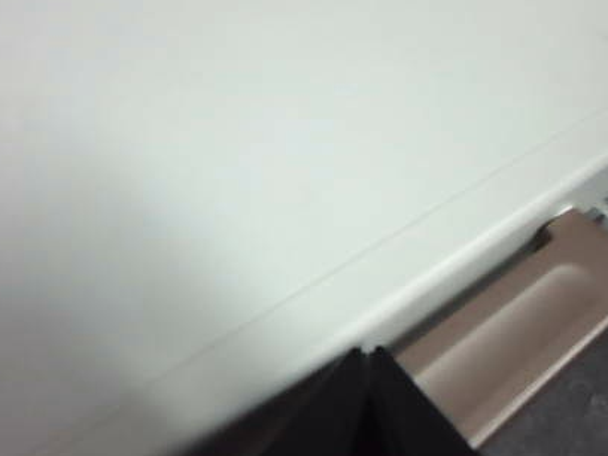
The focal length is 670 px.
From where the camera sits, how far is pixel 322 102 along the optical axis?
0.527 feet

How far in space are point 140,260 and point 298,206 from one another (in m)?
0.033

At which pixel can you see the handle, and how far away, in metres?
(535, 315), 0.144 metres

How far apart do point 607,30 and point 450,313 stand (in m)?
0.103

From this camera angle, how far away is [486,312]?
14.4 cm

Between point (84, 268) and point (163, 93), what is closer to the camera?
point (84, 268)

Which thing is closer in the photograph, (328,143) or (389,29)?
(328,143)

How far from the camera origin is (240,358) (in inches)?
4.71

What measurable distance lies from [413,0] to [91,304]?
4.87 inches

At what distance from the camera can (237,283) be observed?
0.421 ft

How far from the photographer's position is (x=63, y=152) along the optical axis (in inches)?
5.70

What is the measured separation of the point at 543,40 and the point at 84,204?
0.426ft

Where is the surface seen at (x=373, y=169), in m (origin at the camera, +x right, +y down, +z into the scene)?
(0.015, -0.013, 0.149)

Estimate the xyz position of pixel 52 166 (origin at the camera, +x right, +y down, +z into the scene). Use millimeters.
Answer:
(-50, -13, 142)

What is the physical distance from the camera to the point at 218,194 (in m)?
0.141

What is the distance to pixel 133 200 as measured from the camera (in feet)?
0.454

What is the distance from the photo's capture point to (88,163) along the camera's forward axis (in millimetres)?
144

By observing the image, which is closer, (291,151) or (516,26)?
(291,151)
